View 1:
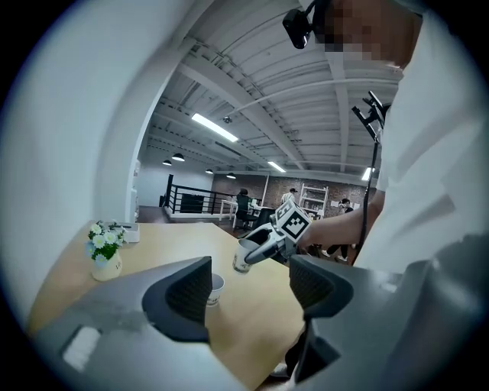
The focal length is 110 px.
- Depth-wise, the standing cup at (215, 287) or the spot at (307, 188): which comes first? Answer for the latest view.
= standing cup at (215, 287)
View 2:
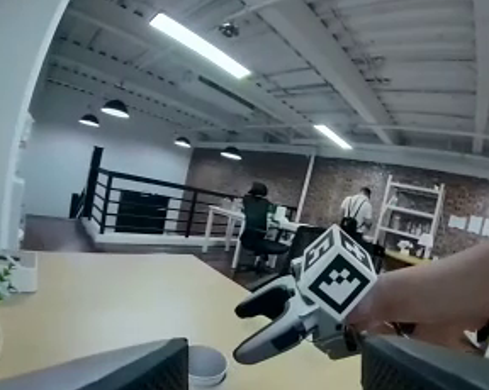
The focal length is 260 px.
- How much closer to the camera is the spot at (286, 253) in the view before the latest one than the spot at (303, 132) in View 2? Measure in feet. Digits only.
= 15.2
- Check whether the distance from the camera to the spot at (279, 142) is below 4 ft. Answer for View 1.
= no
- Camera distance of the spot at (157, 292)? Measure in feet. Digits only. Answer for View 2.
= 2.4
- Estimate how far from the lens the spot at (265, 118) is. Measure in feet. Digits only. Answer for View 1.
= 7.1
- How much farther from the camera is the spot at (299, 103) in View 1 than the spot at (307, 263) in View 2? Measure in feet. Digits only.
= 4.8
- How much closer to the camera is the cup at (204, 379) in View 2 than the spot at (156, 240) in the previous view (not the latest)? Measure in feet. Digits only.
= 0.8
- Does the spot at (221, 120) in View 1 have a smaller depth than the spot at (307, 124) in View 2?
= yes
